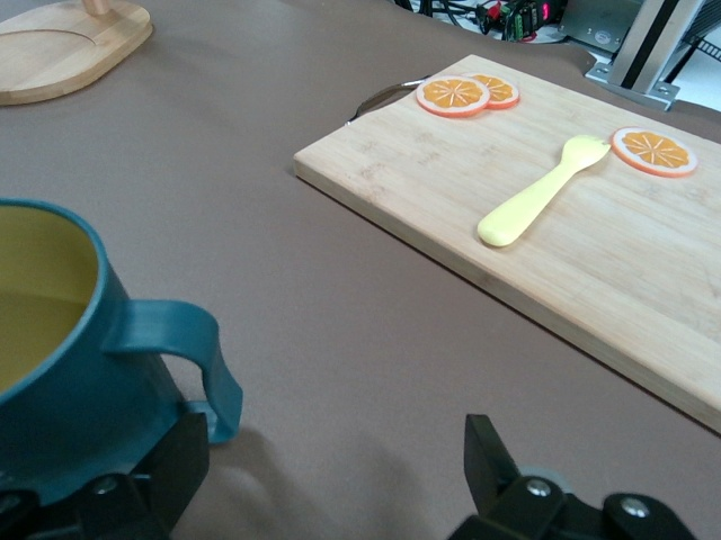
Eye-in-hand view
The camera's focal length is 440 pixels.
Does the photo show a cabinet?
No
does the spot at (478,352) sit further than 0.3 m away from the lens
No
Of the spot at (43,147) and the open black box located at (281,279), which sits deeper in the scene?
I'd need a view that shows the open black box, and this one doesn't.
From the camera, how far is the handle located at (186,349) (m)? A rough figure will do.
0.12 m
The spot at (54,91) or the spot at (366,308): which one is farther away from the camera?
The spot at (54,91)
